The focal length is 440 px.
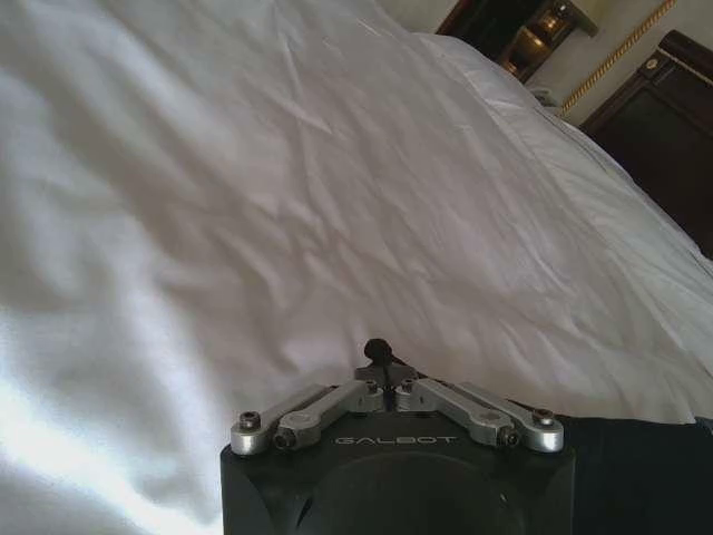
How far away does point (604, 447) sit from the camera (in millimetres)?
353

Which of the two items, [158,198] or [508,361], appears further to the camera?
[508,361]

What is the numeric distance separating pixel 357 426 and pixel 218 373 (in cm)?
7.8

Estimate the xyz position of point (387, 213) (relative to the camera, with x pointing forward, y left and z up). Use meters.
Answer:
(0.406, -0.026, 0.056)

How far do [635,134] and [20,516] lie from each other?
7.794 feet

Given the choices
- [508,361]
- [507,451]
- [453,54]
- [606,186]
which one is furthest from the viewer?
[453,54]

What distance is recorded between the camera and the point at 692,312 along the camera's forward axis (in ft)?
2.709

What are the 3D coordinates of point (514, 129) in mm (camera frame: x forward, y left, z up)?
(1151, -408, 379)

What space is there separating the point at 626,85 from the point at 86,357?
8.024 feet

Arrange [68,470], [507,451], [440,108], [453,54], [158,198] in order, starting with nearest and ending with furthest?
[507,451] < [68,470] < [158,198] < [440,108] < [453,54]

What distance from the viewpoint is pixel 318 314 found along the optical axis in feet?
0.839

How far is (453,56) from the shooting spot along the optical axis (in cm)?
142.6

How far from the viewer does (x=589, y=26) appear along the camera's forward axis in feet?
7.050

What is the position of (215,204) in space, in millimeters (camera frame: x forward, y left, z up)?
(273, 89, 43)

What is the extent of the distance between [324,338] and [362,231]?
0.135 m

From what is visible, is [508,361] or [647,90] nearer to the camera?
[508,361]

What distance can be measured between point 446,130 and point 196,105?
19.50 inches

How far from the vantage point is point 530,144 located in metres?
1.142

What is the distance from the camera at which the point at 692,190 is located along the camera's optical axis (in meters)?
1.741

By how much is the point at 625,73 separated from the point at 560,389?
2.273 metres

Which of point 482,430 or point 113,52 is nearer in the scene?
point 482,430

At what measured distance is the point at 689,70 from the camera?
1820 mm

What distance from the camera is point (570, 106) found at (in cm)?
227.9
